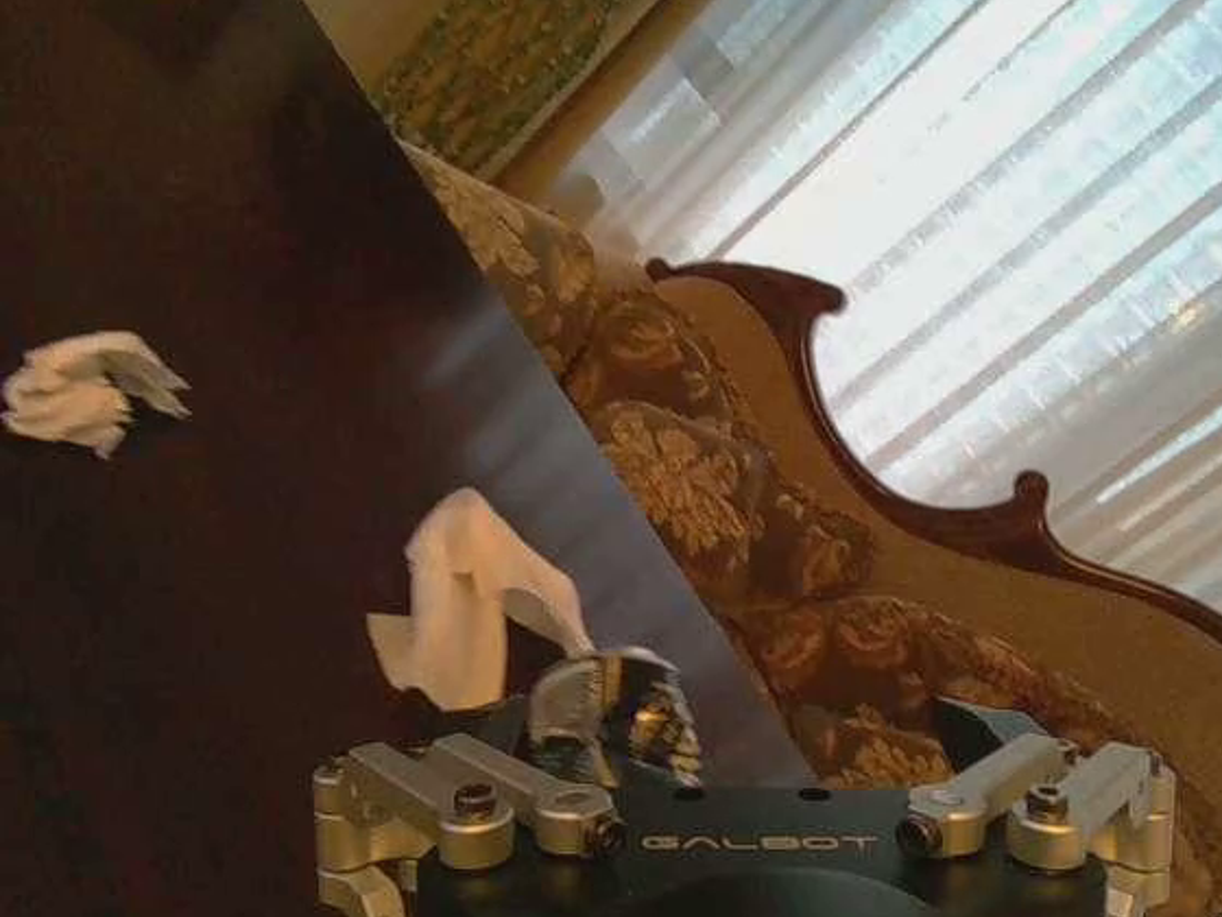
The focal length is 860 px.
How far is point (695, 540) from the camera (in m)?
1.359
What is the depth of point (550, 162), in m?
2.669
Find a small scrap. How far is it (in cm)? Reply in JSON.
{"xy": [88, 389], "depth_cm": 27.6}
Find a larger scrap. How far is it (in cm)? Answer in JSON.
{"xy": [470, 608], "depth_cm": 35.3}
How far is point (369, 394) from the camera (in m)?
0.423
